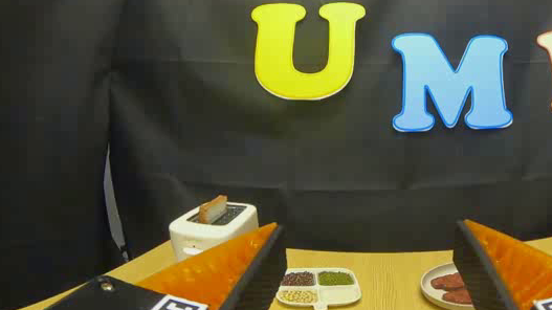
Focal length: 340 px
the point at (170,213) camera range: 94.4 cm
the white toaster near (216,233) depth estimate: 54.0 cm
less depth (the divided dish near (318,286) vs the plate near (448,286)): the plate
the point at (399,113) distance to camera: 78.8 cm
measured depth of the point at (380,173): 81.1 cm
